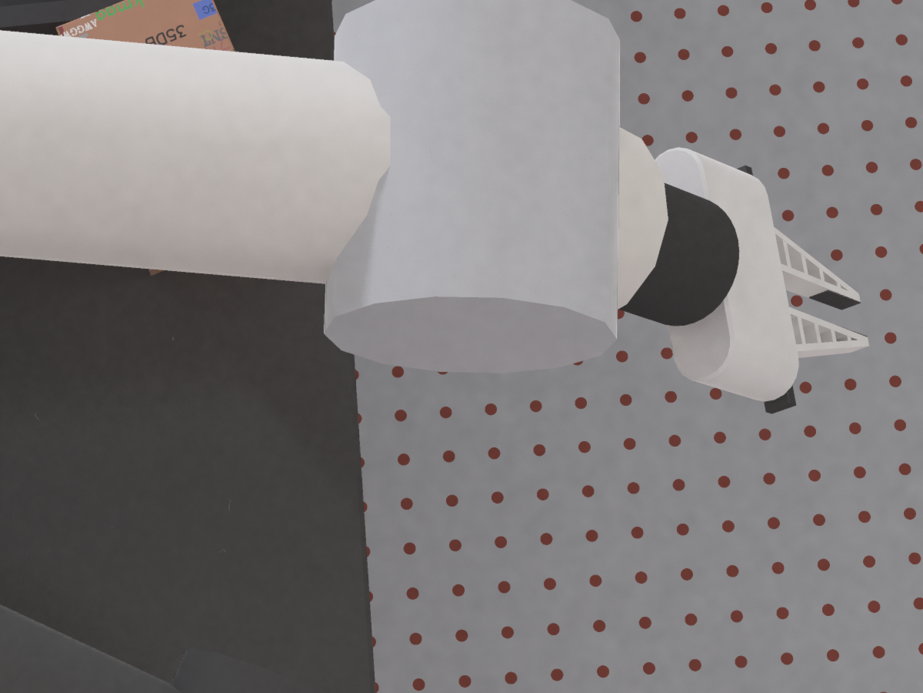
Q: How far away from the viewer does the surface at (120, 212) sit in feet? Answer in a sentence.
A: The camera is separated from the surface at (120, 212) by 3.7 feet.
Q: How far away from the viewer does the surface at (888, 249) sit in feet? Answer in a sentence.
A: The camera is separated from the surface at (888, 249) by 8.3 feet.
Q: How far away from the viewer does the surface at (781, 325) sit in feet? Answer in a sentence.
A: The camera is separated from the surface at (781, 325) by 4.3 feet.
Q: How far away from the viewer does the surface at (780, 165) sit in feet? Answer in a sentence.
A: The camera is separated from the surface at (780, 165) by 8.3 feet.
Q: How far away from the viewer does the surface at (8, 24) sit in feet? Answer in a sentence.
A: The camera is separated from the surface at (8, 24) by 4.9 feet.
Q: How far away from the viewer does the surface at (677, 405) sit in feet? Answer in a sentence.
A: The camera is separated from the surface at (677, 405) by 8.2 feet.
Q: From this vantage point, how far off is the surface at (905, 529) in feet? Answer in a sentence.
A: In this image, the depth of the surface at (905, 529) is roughly 8.1 feet.
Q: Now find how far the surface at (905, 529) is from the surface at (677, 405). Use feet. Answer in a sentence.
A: A string stretched from the surface at (677, 405) to the surface at (905, 529) would measure 0.7 feet.
